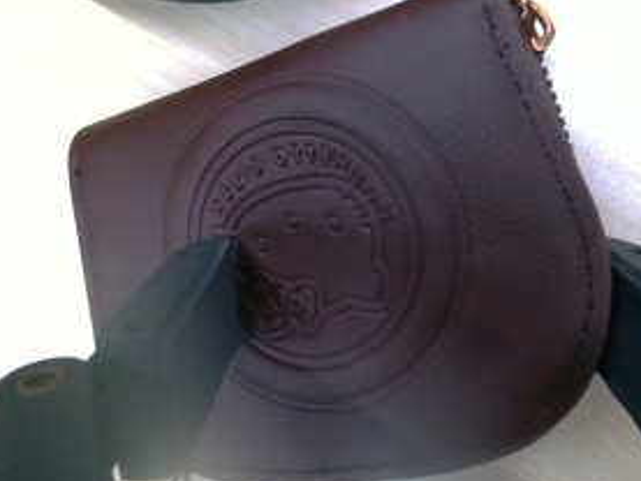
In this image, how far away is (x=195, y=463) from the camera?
11.2 cm

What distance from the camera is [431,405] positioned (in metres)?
0.091

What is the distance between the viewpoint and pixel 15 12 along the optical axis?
5.93 inches

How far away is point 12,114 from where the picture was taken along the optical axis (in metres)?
0.156

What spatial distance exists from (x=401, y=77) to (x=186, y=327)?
5.3 centimetres

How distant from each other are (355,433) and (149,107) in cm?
8.0

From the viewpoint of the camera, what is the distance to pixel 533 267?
3.20 inches

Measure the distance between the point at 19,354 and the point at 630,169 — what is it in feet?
0.595

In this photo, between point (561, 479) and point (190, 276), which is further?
point (561, 479)

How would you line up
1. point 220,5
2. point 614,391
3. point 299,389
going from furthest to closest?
point 220,5
point 299,389
point 614,391

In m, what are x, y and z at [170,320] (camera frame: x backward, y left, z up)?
(-0.068, 0.020, -0.011)

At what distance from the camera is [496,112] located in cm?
8.0

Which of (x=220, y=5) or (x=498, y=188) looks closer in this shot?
(x=498, y=188)

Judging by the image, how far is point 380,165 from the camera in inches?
3.47

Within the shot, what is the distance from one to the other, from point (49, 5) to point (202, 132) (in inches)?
3.23

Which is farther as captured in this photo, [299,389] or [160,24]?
[160,24]

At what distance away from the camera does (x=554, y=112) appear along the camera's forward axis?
8.0cm

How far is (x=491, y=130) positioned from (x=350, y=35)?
31mm

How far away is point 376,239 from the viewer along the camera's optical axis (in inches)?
3.56

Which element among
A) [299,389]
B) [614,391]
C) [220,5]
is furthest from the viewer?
[220,5]

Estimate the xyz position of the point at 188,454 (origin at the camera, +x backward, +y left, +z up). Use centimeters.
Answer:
(-7.4, 1.9, -3.1)

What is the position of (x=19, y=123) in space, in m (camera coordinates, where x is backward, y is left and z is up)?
(-0.156, 0.089, 0.035)
